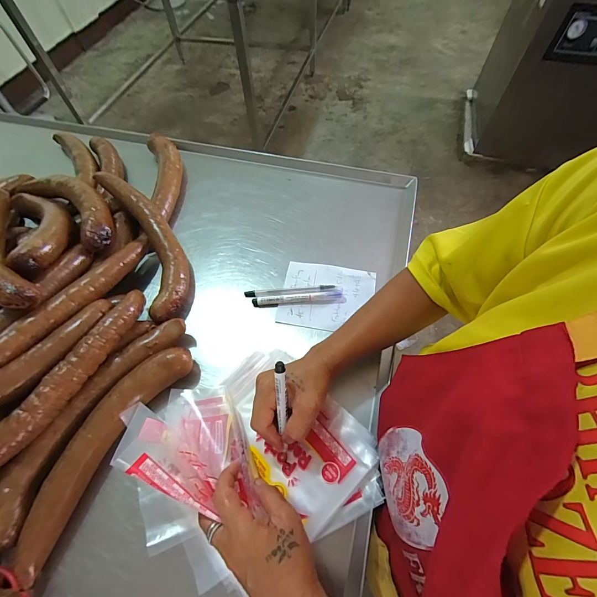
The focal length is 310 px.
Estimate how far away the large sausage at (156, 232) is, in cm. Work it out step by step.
Edges: (105, 172), (163, 322)
Physical span ~ 24.9 cm
Apparent span = sqrt((163 - 105)**2 + (322 - 172)**2) = 161 px
Depth = focal length * physical span / apparent span = 310 * 24.9 / 161 = 47.9 cm
